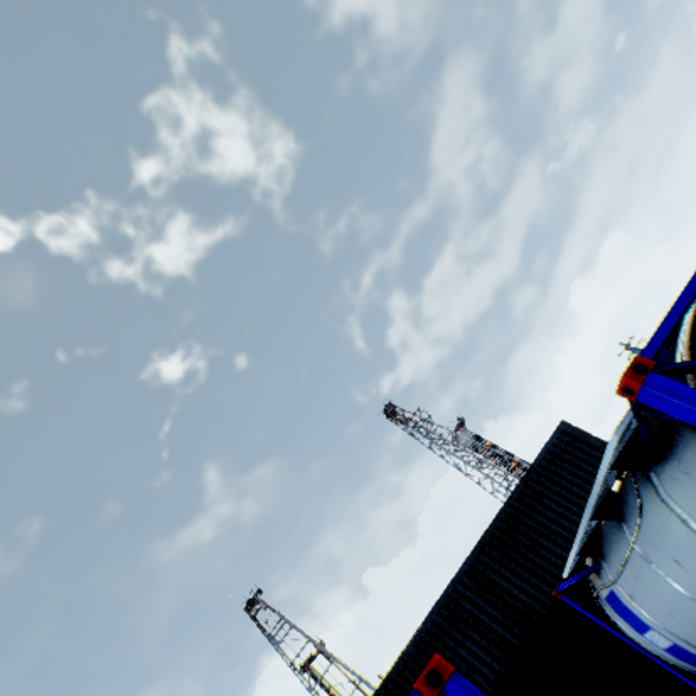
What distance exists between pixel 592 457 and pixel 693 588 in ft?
43.4

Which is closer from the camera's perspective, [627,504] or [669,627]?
[627,504]

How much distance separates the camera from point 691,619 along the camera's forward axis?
236 inches

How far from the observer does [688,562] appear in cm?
515

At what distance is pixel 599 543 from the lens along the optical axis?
756 cm

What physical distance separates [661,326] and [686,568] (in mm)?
2970

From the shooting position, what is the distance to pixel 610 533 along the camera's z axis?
676 cm

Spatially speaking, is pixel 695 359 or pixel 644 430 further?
pixel 644 430

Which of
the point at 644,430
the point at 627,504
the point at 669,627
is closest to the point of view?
the point at 644,430

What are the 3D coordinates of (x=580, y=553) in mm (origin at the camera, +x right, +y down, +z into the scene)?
(3338, 2995, 7532)

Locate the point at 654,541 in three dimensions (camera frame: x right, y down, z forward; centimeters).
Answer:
(321, 206, 553)

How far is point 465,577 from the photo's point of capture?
53.9 ft

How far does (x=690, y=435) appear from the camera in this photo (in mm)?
4136

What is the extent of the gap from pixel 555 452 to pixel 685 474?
576 inches

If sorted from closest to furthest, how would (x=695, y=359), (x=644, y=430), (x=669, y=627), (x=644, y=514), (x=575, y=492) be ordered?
(x=695, y=359) < (x=644, y=430) < (x=644, y=514) < (x=669, y=627) < (x=575, y=492)

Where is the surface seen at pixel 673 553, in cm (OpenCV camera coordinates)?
(327, 210, 530)

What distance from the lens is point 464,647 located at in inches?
601

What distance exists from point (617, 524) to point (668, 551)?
1.03 metres

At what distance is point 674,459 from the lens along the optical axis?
14.7 feet

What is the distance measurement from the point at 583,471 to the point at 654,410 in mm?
15191

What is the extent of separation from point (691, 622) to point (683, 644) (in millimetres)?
1079

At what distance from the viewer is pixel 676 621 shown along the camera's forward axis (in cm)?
635

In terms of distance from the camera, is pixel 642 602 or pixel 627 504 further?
pixel 642 602
